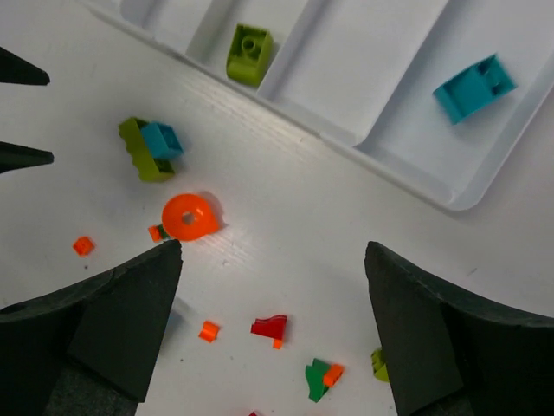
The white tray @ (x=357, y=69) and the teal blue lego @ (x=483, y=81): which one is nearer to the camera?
The teal blue lego
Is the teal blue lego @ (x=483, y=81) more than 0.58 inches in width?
Yep
